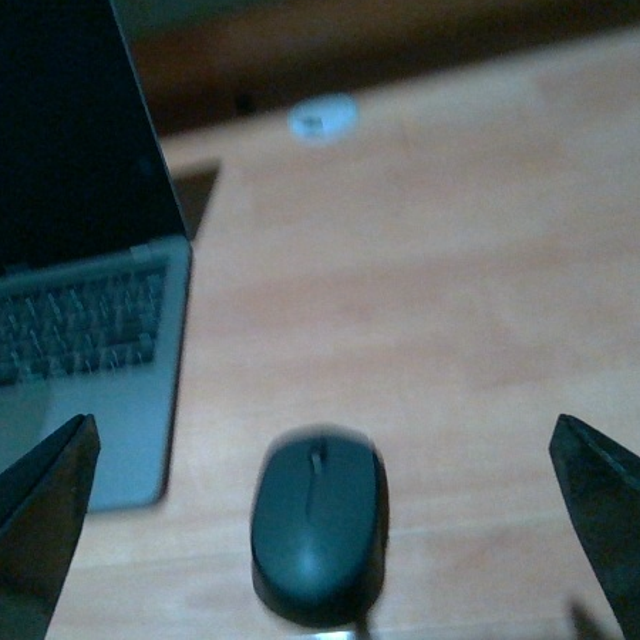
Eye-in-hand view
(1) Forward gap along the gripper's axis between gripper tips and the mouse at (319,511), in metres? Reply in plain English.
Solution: The forward offset of the mouse at (319,511) from the gripper's fingertips along the approach axis is 0.093 m.
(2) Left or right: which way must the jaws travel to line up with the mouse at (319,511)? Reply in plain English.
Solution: Relative to the gripper, the mouse at (319,511) is on the right.
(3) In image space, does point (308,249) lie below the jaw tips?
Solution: No.
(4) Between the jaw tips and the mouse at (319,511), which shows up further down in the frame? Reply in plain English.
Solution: In the frame, the mouse at (319,511) appears further down.
